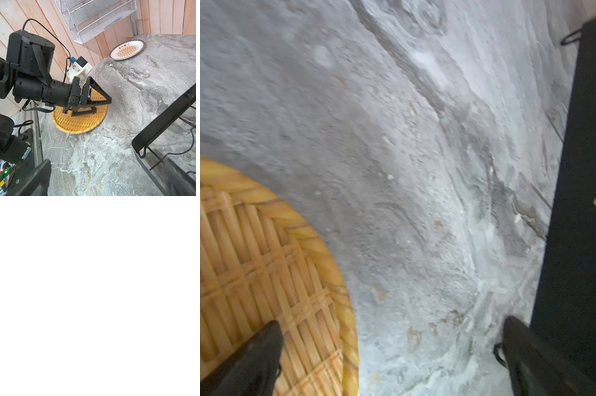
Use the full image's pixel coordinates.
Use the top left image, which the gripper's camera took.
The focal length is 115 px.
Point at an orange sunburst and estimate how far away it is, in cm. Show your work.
Pixel: (127, 49)
Edge pixels: (117, 56), (136, 46)
Span in pixels = √((136 − 117)² + (56 − 46)²) = 21 px
Real span ≈ 11.0 cm
Depth = focal length × real span ÷ span in pixels = 115 × 11.0 ÷ 21 = 60.2 cm
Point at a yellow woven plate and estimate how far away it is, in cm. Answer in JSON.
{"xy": [78, 122], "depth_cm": 35.7}
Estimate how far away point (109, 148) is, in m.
0.279
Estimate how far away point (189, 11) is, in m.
0.468
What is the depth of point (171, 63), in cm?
40.4
